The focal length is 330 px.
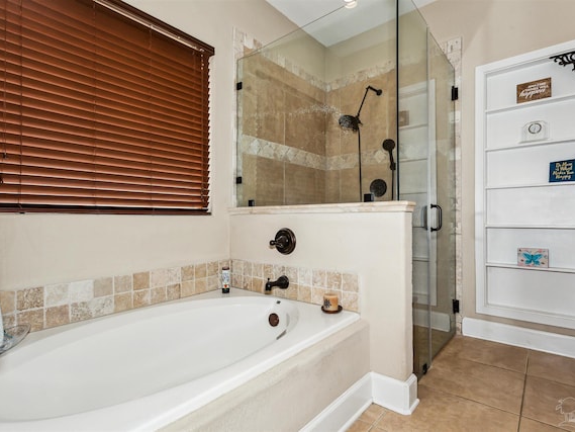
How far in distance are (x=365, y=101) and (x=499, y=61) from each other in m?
1.21

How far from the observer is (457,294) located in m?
2.58

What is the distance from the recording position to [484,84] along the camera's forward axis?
8.19ft

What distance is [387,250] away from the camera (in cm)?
160

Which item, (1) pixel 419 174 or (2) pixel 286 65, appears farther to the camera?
(2) pixel 286 65

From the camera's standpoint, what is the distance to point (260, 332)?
1.85 metres

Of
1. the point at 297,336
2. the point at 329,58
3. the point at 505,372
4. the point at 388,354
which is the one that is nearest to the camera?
the point at 297,336

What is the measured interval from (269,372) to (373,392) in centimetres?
80

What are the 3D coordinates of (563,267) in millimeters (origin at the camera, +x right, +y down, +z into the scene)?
(1885, 353, 2229)

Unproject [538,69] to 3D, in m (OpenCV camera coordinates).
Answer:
(1.80, -1.05, 2.34)

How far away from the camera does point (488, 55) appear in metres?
2.47

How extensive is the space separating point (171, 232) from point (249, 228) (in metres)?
0.51

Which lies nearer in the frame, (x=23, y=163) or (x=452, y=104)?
(x=23, y=163)

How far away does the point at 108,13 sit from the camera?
171 centimetres

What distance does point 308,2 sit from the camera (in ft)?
8.62

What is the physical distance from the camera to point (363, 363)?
1609 mm

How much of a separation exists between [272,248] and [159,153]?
2.91ft

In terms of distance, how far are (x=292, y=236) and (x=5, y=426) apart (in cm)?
143

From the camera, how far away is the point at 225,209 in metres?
2.33

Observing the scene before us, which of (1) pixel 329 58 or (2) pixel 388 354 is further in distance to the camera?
(1) pixel 329 58

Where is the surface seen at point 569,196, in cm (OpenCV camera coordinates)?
(191, -13, 221)

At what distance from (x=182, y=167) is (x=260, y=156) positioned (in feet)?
1.92

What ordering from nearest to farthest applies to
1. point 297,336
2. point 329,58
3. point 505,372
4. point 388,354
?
point 297,336 < point 388,354 < point 505,372 < point 329,58
